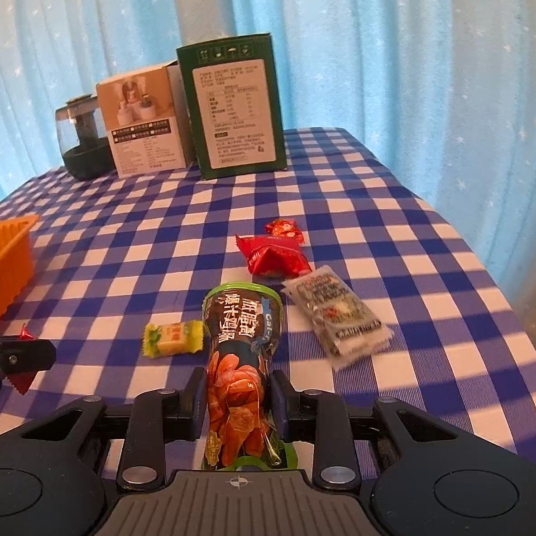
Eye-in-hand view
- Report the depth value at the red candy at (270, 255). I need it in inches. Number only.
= 10.6
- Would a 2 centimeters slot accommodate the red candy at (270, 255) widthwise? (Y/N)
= N.
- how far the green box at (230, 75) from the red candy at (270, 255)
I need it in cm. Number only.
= 28.2
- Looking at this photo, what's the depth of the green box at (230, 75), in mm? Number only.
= 379
